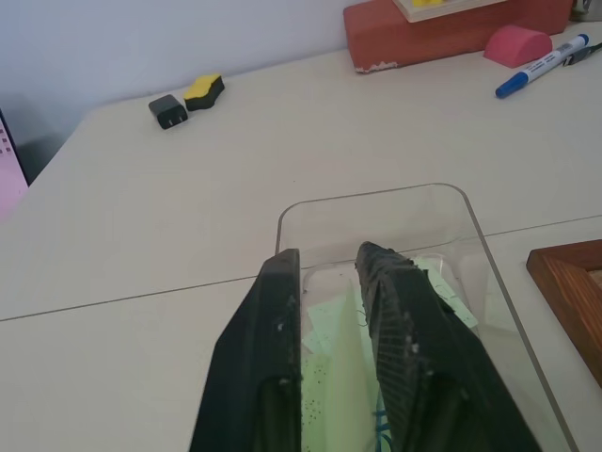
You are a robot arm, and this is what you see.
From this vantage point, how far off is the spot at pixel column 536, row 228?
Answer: 24.5cm
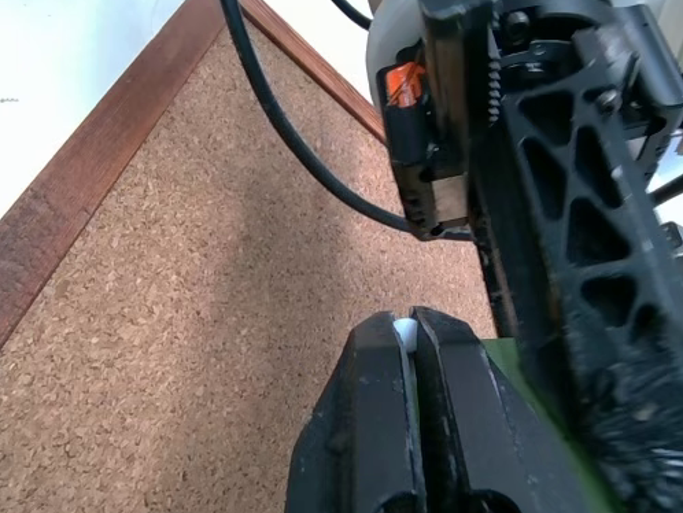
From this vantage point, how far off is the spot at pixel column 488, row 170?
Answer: 10.1cm
